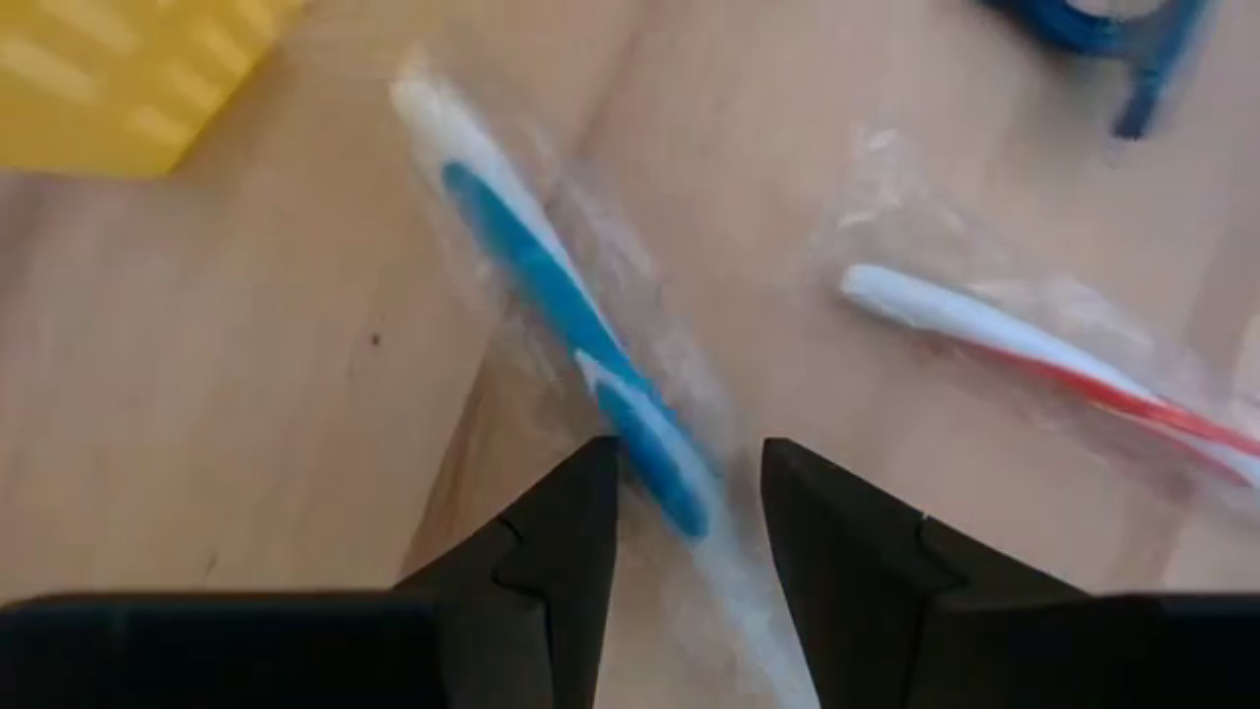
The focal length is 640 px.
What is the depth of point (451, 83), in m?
0.11
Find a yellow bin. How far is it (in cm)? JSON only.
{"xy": [125, 69], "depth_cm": 8.7}
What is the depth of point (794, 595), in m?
0.09
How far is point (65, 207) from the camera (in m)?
0.10
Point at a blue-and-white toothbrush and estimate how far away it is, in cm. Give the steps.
Pixel: (461, 158)
Edges: (403, 77), (708, 508)
Span in the image = √((708 − 403)² + (508 − 77)²) = 528 px
True span ≈ 8.9 cm
Depth = focal length × true span ÷ span in the image = 640 × 8.9 ÷ 528 = 10.8 cm
